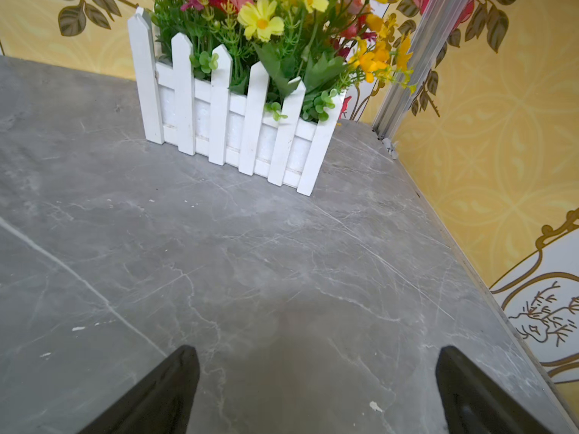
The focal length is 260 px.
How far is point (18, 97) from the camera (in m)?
0.281
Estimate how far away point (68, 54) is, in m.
0.358
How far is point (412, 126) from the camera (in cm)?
51.1
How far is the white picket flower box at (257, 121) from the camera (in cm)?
25.7
